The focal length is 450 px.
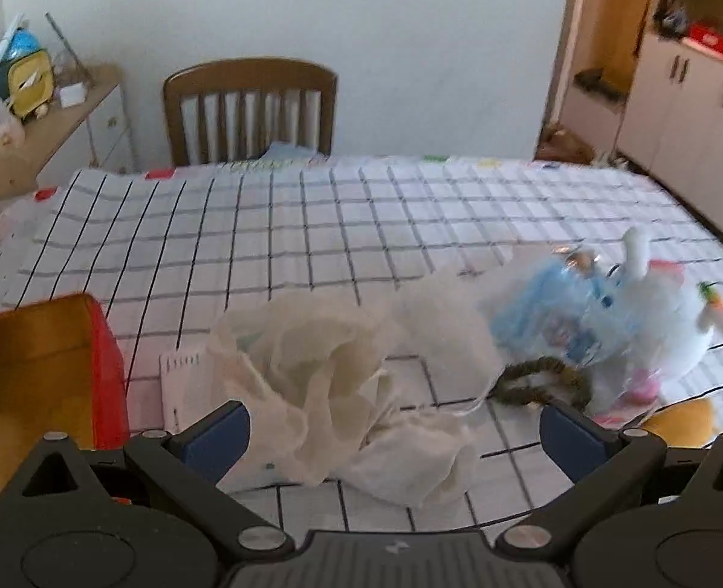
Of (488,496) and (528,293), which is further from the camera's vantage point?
(528,293)

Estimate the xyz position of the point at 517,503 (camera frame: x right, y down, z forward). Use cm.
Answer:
(9.7, 13.3, 25.4)

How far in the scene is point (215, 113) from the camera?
1.103 m

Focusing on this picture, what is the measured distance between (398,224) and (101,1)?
1047mm

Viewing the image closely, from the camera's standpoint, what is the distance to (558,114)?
2.899 meters

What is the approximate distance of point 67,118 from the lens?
2.388 ft

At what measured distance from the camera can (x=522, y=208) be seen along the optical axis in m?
0.537

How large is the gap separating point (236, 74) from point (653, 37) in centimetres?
233.0

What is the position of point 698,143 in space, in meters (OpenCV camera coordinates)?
(1.737, -0.796, 1.780)

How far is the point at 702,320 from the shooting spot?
282 millimetres

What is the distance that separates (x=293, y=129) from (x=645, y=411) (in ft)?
3.497

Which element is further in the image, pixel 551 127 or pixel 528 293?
pixel 551 127

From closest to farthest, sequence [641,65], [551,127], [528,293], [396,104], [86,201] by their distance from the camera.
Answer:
[528,293] < [86,201] < [396,104] < [641,65] < [551,127]

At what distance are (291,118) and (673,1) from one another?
7.921 feet

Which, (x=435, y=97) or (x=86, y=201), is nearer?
(x=86, y=201)

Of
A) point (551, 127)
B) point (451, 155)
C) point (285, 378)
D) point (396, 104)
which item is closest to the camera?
point (285, 378)

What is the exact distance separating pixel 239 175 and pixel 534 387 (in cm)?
44.4

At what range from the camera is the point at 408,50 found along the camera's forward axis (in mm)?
1138

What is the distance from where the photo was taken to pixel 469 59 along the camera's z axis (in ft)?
3.885

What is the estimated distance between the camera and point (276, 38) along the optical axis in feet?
3.427

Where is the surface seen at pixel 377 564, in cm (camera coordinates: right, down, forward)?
(0.2, 3.6, 5.4)

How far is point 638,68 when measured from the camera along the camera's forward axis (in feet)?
6.761
